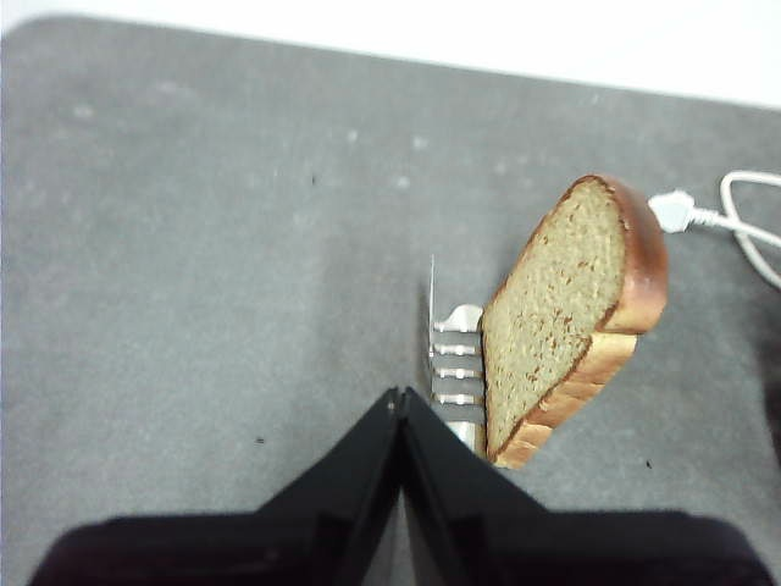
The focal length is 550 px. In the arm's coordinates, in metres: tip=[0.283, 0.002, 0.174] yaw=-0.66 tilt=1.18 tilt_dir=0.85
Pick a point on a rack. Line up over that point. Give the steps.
Rack: pixel (453, 366)
Going straight down, the gripper lands: below the image
Offset right in the image ≈ 0.057 m
Offset up in the image ≈ 0.144 m
Image right, in the arm's axes = (cos(yaw), sin(yaw)) = (cos(-0.66), sin(-0.66)) = (0.790, -0.613)
Image up, in the arm's axes = (-sin(yaw), cos(yaw)) = (0.613, 0.790)
Move = offset right × image right + offset up × image up = 0.057 × (0.790, -0.613) + 0.144 × (0.613, 0.790) = (0.133, 0.079) m
Target = tip + move = (0.283, 0.002) + (0.133, 0.079) = (0.416, 0.081) m
Length of the move = √(0.133² + 0.079²) = 0.155 m
Already lined up (within 0.02 m)? 0.155 ≥ 0.02, so no
